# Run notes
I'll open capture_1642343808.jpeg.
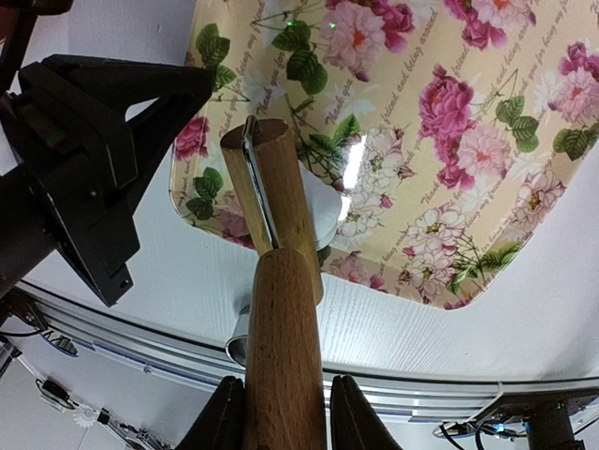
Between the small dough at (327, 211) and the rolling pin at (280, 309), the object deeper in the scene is the small dough.
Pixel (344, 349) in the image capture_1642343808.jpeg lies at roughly 27.5 centimetres from the camera.
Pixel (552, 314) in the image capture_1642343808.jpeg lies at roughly 21.4 centimetres from the camera.
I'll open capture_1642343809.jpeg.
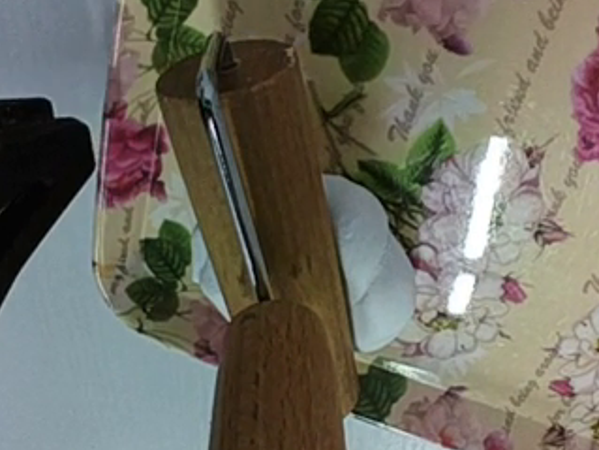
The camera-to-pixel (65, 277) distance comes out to 22.3 centimetres.
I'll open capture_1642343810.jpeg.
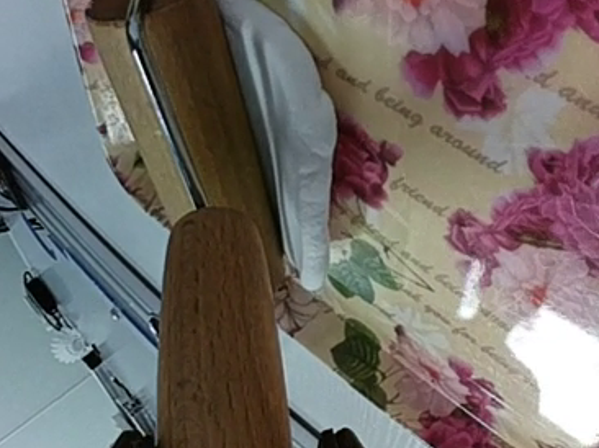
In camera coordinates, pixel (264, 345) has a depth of 11.1 centimetres.
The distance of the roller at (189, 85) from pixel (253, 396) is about 6.6 centimetres.
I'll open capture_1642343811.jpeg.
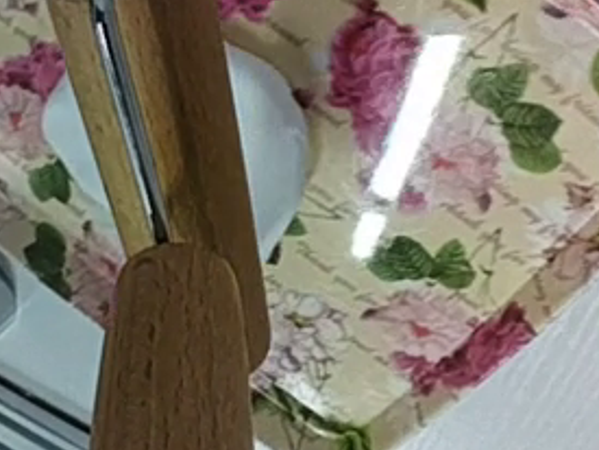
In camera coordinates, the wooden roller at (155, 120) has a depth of 12.5 centimetres.
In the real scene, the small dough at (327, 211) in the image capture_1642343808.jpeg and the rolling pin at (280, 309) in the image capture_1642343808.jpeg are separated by 8.5 centimetres, point to point.
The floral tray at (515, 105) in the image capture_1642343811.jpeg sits 21.3 centimetres from the camera.
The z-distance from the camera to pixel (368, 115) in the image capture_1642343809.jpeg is 16.4 centimetres.
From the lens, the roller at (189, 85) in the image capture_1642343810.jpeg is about 11.9 centimetres away.
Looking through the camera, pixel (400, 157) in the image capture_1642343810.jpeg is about 13.0 centimetres away.
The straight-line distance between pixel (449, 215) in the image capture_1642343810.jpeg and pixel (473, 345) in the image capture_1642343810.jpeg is 4.7 centimetres.
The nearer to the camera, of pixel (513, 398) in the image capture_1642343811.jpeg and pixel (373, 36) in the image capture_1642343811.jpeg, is pixel (373, 36) in the image capture_1642343811.jpeg.
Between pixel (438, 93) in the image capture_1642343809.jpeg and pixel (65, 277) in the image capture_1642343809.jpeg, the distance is 14.6 centimetres.
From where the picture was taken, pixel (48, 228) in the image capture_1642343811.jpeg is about 30.3 centimetres away.
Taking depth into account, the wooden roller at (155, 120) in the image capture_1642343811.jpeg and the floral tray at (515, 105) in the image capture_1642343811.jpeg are 12.6 centimetres apart.
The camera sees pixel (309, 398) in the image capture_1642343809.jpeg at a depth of 10.9 centimetres.
